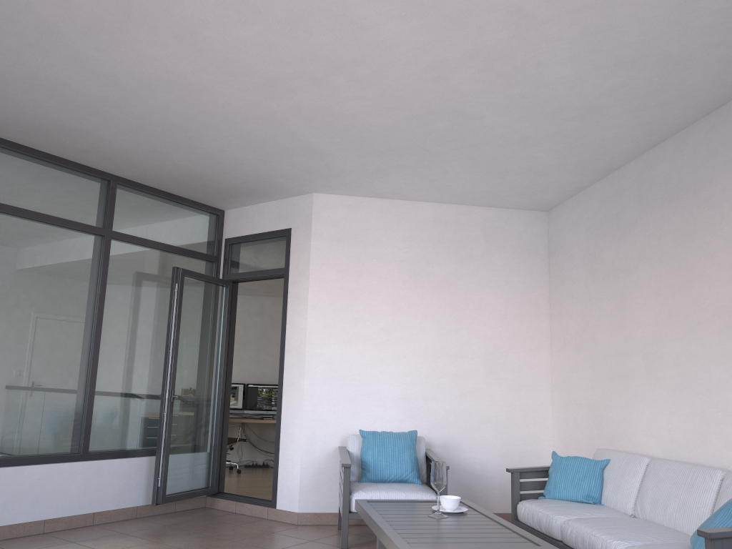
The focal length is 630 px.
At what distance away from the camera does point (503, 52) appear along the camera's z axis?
3.34 m

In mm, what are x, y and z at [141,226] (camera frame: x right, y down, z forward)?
(-2021, -429, 5716)

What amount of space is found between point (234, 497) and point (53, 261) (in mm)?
2602

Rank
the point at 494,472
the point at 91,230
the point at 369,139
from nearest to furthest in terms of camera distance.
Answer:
the point at 369,139
the point at 91,230
the point at 494,472

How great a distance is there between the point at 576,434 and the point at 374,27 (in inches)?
151

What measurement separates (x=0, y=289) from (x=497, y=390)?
417cm

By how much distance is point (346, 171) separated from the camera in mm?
5230

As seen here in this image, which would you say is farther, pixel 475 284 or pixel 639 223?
pixel 475 284

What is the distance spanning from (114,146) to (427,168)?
244 cm

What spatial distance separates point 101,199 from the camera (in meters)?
5.41

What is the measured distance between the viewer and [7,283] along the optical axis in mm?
4726

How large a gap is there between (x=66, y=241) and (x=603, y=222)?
436 cm

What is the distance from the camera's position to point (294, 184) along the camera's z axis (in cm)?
562

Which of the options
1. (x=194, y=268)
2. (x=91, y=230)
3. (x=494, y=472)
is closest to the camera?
(x=91, y=230)

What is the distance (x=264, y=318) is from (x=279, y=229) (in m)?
4.58

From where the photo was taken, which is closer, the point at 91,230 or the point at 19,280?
the point at 19,280

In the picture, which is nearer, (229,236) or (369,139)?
(369,139)

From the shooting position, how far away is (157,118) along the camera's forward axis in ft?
14.1

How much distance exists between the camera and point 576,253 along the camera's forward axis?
5.57 m

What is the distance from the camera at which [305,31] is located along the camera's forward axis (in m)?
3.21

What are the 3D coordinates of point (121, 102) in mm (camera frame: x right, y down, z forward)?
(-1573, -1108, 4086)

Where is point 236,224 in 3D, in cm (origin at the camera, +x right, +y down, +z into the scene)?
(-130, -50, 638)

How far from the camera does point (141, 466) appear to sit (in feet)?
17.9
